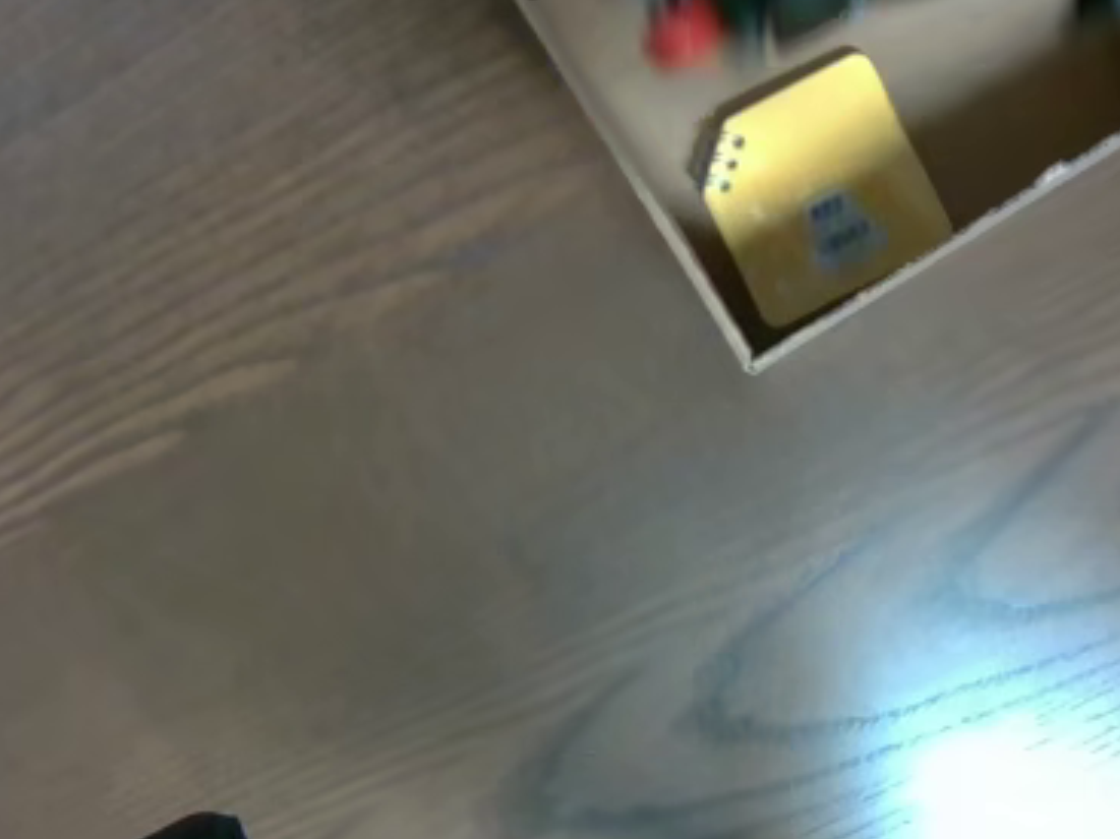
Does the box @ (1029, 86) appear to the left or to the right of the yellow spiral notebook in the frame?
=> right
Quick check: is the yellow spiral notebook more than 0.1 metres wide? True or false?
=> false
